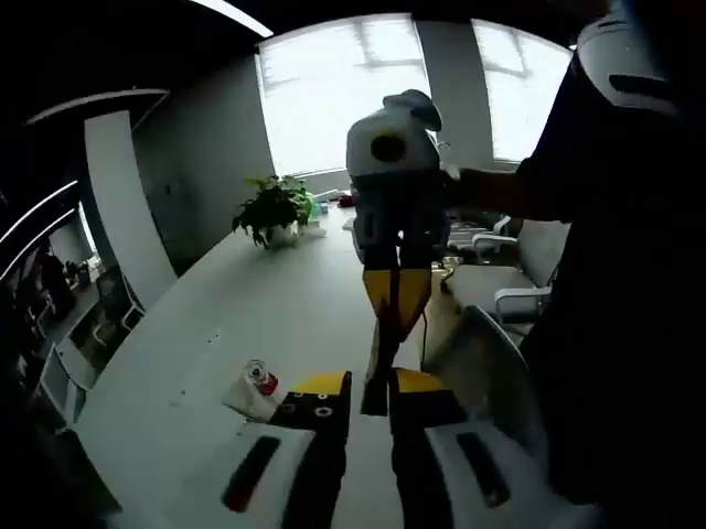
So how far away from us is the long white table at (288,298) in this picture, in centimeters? Depth: 73.4cm.
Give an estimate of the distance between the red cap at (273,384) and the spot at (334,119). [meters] I get 2.409m.
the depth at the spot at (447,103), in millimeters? Roughly 1785mm.
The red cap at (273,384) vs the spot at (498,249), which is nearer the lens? That's the red cap at (273,384).
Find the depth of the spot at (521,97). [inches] 62.6in or so.
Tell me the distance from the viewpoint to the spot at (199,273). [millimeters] I'd say 1010mm.
